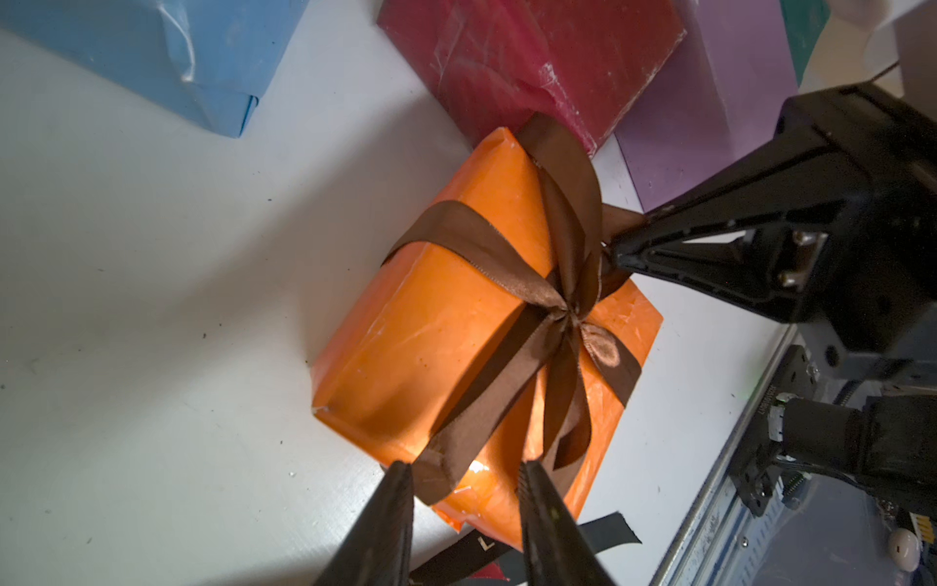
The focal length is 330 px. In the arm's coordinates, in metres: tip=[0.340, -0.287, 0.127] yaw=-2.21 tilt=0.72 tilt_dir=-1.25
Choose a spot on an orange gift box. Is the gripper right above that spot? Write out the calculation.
Orange gift box: pixel (431, 314)
Going straight down, the gripper lands at: (432, 446)
Error right in the image ≈ 0.000 m
Error up in the image ≈ 0.046 m
Image right, in the arm's axes = (cos(yaw), sin(yaw)) = (cos(-2.21), sin(-2.21)) = (-0.597, -0.803)
Image up, in the arm's axes = (-sin(yaw), cos(yaw)) = (0.803, -0.597)
Move = error right × image right + error up × image up = 0.000 × (-0.597, -0.803) + 0.046 × (0.803, -0.597) = (0.037, -0.027) m
Goal = tip + move = (0.340, -0.287) + (0.037, -0.027) = (0.377, -0.314) m
Distance to move = √(0.037² + (-0.027)²) = 0.046 m
Lined up (within 0.02 m)? 0.046 ≥ 0.02, so no
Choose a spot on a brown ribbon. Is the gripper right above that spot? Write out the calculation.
Brown ribbon: pixel (548, 334)
Going straight down, the gripper lands at: (432, 446)
Error right in the image ≈ 0.054 m
Error up in the image ≈ 0.038 m
Image right, in the arm's axes = (cos(yaw), sin(yaw)) = (cos(-2.21), sin(-2.21)) = (-0.597, -0.803)
Image up, in the arm's axes = (-sin(yaw), cos(yaw)) = (0.803, -0.597)
Move = error right × image right + error up × image up = 0.054 × (-0.597, -0.803) + 0.038 × (0.803, -0.597) = (-0.002, -0.066) m
Goal = tip + move = (0.340, -0.287) + (-0.002, -0.066) = (0.338, -0.353) m
Distance to move = √((-0.002)² + (-0.066)²) = 0.066 m
Lined up (within 0.02 m)? 0.066 ≥ 0.02, so no
